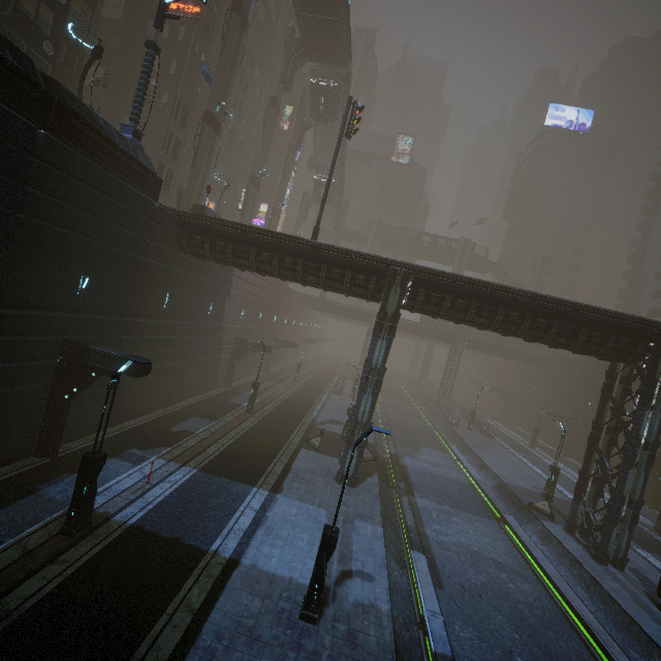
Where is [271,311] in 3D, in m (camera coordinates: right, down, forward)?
(-7.38, -2.38, 41.09)

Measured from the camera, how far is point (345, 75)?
40.7 metres

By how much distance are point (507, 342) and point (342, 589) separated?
156ft

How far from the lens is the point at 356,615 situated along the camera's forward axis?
9836 millimetres

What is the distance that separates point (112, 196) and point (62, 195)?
232 centimetres

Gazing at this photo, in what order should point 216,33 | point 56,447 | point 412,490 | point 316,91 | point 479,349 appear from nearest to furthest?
point 56,447 < point 412,490 < point 216,33 < point 316,91 < point 479,349

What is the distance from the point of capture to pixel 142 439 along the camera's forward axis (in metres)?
17.1

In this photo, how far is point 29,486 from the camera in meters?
11.6

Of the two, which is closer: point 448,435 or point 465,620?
point 465,620

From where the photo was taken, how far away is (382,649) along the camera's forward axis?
896 cm

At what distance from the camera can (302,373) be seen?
5091 centimetres

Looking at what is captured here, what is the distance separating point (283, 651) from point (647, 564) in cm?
2104

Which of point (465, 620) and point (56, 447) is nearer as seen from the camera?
point (465, 620)

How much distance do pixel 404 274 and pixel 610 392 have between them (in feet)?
44.4

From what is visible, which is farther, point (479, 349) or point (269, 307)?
point (479, 349)

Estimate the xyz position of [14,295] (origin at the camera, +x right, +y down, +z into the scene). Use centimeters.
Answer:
(-1081, -119, 1132)

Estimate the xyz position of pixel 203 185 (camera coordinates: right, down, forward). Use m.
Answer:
(-10.59, -12.15, 27.67)

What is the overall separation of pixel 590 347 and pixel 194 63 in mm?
38787

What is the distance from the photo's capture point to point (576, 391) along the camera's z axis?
137ft

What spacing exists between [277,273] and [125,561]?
44.6ft

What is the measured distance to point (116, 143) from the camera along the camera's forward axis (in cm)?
1402

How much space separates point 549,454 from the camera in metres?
38.6

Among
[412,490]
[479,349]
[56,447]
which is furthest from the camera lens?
[479,349]
